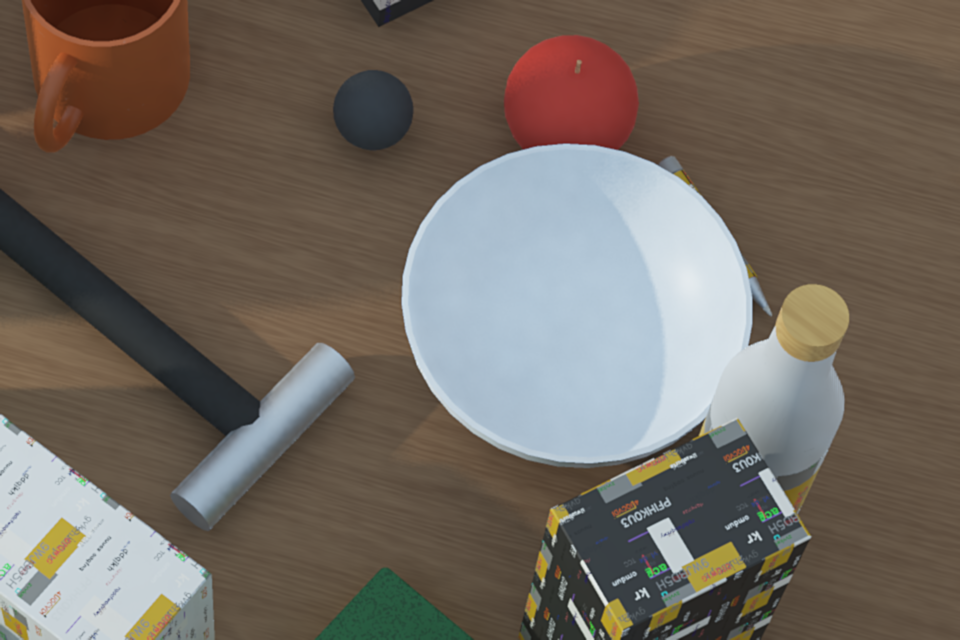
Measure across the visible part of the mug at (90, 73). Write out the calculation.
True span: about 8.2 cm
Endpoints: (33, 76), (189, 69)
Span in the image = sqrt((189 - 33)^2 + (76 - 69)^2) = 156 px
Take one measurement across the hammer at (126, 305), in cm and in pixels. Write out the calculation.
True span: about 18.8 cm
Endpoints: (28, 211), (281, 454)
Span in the image = sqrt((281 - 28)^2 + (454 - 211)^2) = 351 px
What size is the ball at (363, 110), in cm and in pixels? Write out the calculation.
True span: about 4.2 cm
Endpoints: (333, 110), (413, 110)
Span in the image = 413 - 333 = 80 px
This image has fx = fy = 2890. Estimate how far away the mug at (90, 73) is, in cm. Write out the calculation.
Distance = focal length * true span / span in the image = 2890 * 8.2 / 156 = 151.9 cm
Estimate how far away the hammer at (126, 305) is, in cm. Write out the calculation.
Distance = focal length * true span / span in the image = 2890 * 18.8 / 351 = 154.8 cm
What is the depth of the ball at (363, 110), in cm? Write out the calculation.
Distance = focal length * true span / span in the image = 2890 * 4.2 / 80 = 151.7 cm
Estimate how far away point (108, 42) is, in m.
1.454
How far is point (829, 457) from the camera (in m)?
1.494
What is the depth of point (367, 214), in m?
1.534
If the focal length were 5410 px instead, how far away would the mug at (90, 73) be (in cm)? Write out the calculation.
Distance = focal length * true span / span in the image = 5410 * 8.2 / 156 = 284.4 cm
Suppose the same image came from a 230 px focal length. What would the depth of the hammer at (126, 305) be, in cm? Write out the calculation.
Distance = focal length * true span / span in the image = 230 * 18.8 / 351 = 12.3 cm
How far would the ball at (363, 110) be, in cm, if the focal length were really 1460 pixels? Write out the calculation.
Distance = focal length * true span / span in the image = 1460 * 4.2 / 80 = 76.7 cm
